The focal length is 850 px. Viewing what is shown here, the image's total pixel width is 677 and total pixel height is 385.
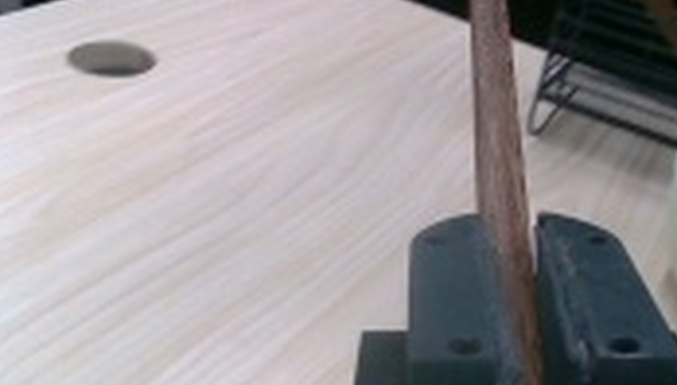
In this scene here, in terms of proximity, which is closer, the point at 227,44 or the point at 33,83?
the point at 33,83

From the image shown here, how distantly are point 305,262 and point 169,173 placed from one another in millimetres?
92

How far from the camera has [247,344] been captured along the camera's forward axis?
329 millimetres

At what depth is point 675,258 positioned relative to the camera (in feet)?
1.222

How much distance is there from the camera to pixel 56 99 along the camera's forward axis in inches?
18.52

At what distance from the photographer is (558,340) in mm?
81

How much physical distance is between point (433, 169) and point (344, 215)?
0.243ft

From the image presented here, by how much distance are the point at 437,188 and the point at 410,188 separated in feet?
0.050

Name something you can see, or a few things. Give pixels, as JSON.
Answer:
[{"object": "thin brown wooden chopstick", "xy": [499, 157]}]

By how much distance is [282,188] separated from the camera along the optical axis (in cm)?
42.4

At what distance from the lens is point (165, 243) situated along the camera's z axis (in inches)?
14.80

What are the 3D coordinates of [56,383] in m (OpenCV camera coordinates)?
(-0.097, 0.066, 0.301)

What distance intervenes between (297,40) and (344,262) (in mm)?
242

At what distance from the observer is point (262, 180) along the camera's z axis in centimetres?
42.8

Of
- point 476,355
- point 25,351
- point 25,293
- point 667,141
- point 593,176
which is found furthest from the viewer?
point 667,141

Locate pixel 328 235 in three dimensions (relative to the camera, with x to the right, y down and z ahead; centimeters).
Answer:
(-0.3, 2.0, 39.6)

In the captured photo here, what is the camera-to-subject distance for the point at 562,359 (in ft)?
0.261

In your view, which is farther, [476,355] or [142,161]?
[142,161]
